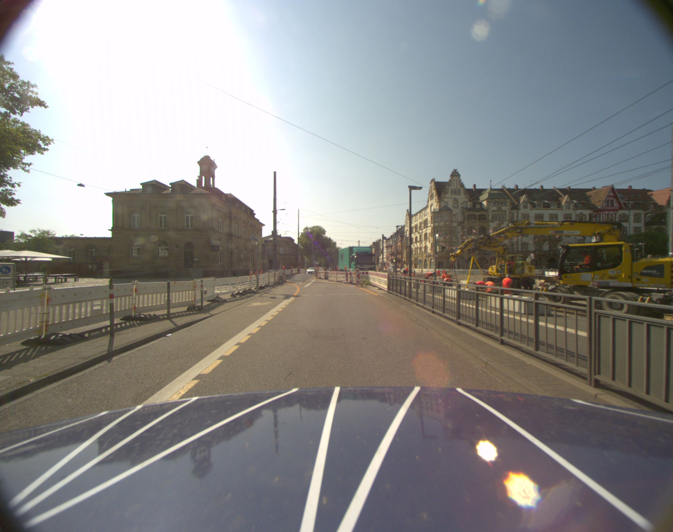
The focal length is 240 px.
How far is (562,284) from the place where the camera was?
35.7 ft

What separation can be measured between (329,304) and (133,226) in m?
32.7

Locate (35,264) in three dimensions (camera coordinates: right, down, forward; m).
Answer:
(-63.98, -0.92, 49.97)

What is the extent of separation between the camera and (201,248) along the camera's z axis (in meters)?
29.2

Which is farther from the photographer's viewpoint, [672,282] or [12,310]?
[672,282]

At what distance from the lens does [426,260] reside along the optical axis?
67.9m

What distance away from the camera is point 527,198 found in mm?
58095

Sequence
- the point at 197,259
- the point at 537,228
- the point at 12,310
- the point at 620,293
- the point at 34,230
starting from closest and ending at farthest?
the point at 12,310 < the point at 620,293 < the point at 537,228 < the point at 197,259 < the point at 34,230

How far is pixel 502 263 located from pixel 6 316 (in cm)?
2576

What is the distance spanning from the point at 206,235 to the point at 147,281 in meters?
7.94

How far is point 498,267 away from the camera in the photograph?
829 inches

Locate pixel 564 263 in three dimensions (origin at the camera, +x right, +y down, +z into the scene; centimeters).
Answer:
(1059, -23, 1103)

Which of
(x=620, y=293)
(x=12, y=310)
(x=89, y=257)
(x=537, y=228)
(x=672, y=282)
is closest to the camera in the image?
(x=12, y=310)

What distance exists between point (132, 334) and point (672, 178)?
120ft

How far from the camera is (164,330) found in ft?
20.7

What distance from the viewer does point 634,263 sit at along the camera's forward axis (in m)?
10.3

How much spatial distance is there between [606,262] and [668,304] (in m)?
2.28

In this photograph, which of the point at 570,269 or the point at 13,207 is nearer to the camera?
the point at 570,269

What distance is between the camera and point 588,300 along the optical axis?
10.5 metres

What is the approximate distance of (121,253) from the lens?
29235 mm

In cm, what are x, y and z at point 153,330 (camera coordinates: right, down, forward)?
(-486, 162, 621)

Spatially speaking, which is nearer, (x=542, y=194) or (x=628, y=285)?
(x=628, y=285)

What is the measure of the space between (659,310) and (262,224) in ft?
163
